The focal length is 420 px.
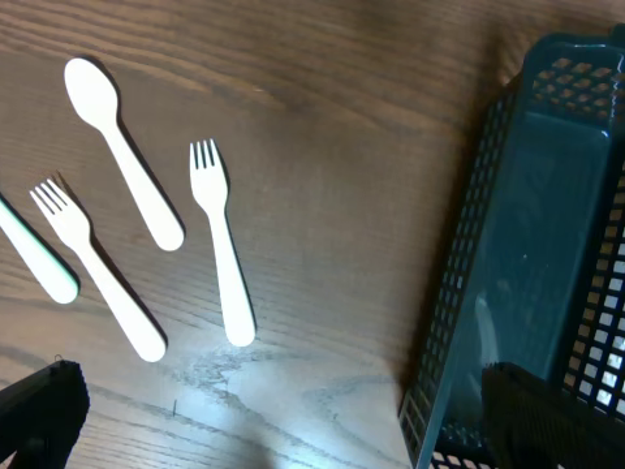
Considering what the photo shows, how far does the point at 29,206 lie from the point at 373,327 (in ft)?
0.936

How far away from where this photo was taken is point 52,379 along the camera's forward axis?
0.269 ft

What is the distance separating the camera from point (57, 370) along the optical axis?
85mm

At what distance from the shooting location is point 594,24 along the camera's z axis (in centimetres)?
33.7

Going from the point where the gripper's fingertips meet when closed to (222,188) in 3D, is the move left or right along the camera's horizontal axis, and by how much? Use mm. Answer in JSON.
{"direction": "left", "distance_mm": 60}

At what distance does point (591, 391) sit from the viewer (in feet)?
0.995

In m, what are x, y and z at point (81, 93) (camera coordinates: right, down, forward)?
(-0.175, -0.107, 0.306)

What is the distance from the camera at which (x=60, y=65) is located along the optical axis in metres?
0.312

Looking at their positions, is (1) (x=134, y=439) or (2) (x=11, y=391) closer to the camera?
(2) (x=11, y=391)

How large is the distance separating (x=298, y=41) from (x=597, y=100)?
0.699 feet

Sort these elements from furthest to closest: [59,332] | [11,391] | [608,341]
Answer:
1. [59,332]
2. [608,341]
3. [11,391]

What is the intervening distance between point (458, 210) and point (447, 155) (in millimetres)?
43

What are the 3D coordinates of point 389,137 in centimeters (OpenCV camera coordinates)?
(5.9, -7.4, 33.0)

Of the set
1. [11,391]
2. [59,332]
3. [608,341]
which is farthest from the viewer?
[59,332]

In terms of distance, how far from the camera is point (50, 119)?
312 millimetres

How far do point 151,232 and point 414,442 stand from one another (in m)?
0.238

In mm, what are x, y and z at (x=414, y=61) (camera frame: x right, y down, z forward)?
(77, -132, 330)

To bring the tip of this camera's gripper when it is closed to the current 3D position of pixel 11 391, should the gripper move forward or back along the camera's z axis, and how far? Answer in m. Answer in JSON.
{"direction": "back", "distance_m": 0.022}

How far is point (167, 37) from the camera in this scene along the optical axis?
12.49 inches

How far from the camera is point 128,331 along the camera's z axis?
316 mm

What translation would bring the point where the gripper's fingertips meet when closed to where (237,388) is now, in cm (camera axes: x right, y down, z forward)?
(-5.0, 8.7, 23.3)

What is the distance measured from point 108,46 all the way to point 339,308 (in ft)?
0.888

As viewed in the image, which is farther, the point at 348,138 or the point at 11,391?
the point at 348,138

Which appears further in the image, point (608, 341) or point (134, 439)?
point (134, 439)

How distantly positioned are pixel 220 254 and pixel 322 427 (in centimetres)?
15.8

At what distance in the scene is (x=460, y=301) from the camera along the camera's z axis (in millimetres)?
260

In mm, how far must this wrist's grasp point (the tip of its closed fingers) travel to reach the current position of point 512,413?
49
